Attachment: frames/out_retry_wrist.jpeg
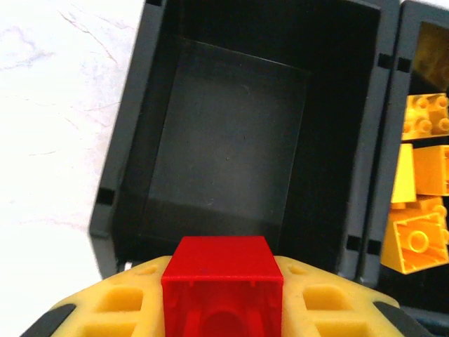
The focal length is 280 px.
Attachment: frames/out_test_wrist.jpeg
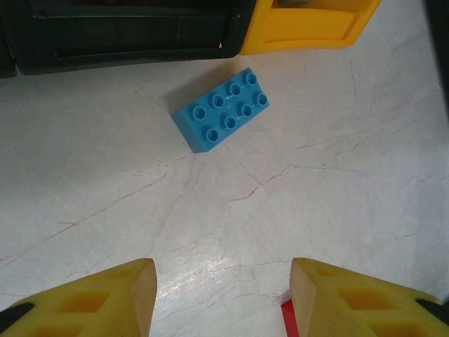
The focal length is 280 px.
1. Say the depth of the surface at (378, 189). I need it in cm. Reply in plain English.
About 30.4 cm.
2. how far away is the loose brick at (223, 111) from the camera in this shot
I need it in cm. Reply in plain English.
Its depth is about 18.5 cm.
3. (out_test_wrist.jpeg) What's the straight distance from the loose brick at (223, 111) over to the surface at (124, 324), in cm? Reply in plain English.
Roughly 14.3 cm.
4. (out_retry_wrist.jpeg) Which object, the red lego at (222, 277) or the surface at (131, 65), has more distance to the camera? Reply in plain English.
Looks like the surface at (131, 65).
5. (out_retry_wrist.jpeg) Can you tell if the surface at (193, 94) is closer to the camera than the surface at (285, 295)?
No.
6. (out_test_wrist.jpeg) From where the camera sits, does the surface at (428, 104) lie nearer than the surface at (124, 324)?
No.
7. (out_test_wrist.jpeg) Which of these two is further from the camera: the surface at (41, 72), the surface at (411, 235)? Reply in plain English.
Farther: the surface at (411, 235)
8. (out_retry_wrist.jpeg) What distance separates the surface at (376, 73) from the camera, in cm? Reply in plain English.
Estimated at 13.4 cm.
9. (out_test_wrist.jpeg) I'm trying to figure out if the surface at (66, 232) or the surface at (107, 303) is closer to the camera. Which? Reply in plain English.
The closer one is the surface at (107, 303).
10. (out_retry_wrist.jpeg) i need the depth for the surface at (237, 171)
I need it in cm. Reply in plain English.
The camera is 20.1 cm from the surface at (237, 171).
